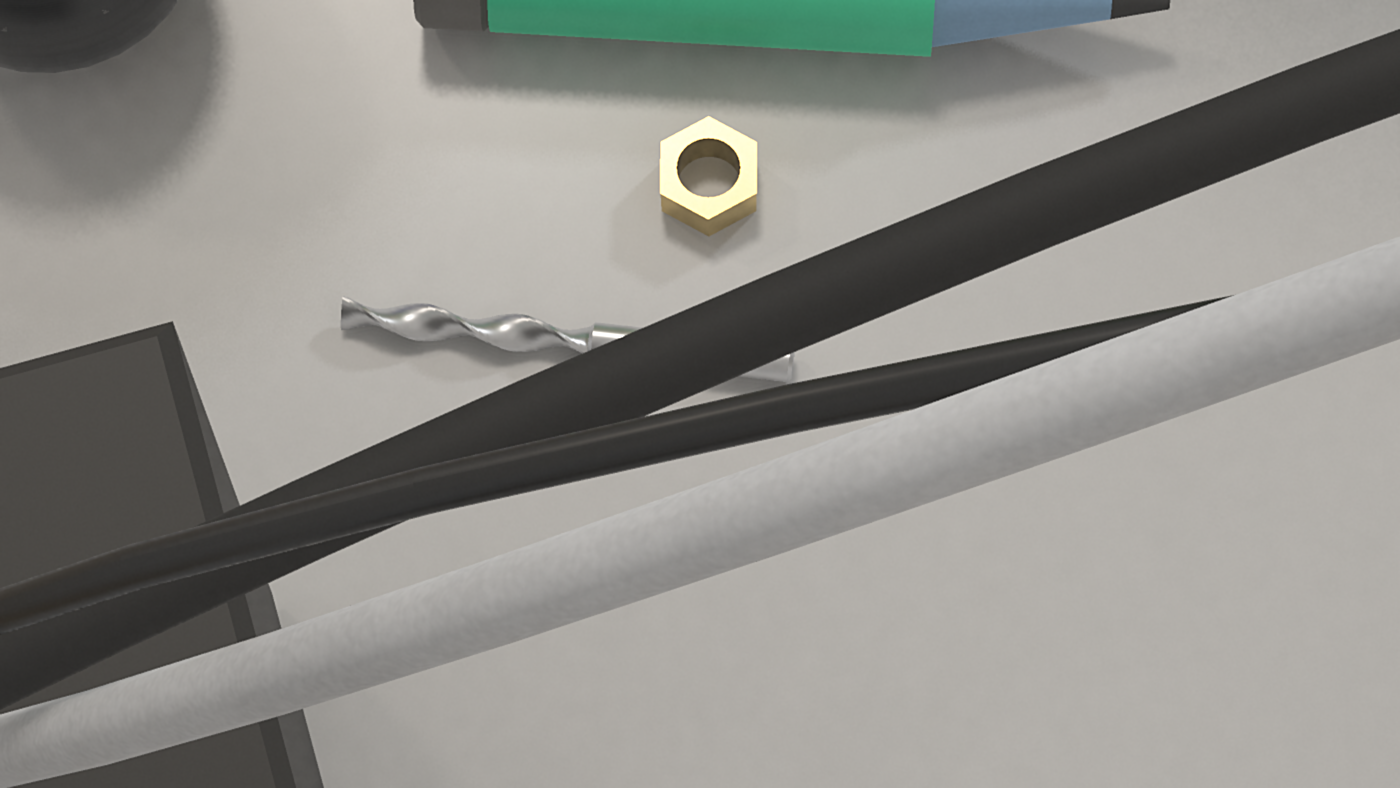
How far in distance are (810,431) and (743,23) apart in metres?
0.056

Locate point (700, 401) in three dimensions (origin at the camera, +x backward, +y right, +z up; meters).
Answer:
(-0.594, 0.000, -0.001)

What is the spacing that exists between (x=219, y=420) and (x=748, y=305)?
0.185 metres

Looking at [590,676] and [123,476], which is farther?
[590,676]

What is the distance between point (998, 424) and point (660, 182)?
1.024ft

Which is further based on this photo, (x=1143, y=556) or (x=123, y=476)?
(x=1143, y=556)

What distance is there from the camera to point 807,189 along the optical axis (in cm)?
60.4

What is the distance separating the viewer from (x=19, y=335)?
599 mm

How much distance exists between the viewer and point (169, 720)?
1.149 feet

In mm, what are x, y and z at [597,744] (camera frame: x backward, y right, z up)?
(-579, -13, -45)

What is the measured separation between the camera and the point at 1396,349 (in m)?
0.595

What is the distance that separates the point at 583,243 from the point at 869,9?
5.0cm

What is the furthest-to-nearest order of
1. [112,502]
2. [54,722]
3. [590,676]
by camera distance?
[590,676], [112,502], [54,722]

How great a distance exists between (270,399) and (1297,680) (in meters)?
0.141

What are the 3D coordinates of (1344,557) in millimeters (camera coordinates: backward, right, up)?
(-586, 85, -21)

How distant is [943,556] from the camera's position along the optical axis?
23.10 inches

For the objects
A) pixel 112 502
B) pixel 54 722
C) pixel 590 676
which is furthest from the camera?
pixel 590 676

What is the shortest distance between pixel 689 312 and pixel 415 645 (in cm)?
10.4

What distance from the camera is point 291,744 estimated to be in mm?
492

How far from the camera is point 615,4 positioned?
23.52 inches

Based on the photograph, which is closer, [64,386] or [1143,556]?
[64,386]

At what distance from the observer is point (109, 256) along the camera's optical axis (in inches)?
23.71

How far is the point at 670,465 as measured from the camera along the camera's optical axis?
0.591m
